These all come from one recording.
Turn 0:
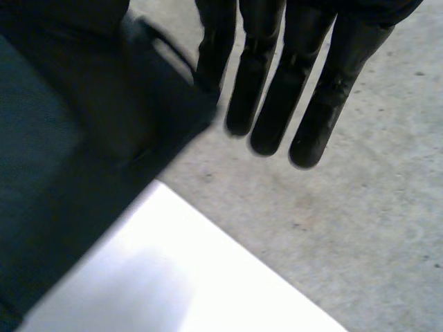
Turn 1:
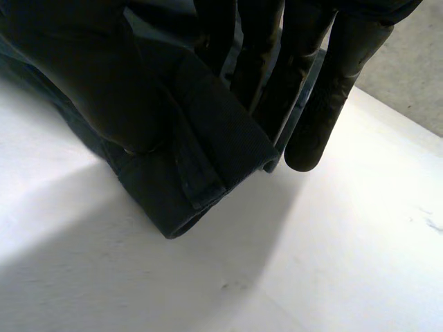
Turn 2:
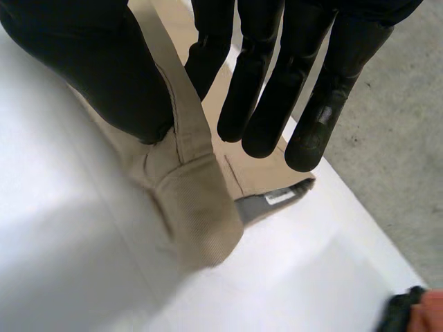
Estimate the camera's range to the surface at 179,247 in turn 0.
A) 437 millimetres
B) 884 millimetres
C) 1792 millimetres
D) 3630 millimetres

A

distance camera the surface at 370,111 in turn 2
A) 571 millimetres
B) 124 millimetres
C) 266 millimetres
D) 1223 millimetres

A

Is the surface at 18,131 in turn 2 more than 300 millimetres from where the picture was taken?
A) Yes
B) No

B

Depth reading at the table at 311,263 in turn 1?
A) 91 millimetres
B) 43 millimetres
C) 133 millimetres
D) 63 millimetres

C

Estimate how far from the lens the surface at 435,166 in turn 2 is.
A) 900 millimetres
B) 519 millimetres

B

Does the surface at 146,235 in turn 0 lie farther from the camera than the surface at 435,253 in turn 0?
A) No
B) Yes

A

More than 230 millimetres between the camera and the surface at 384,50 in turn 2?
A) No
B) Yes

B

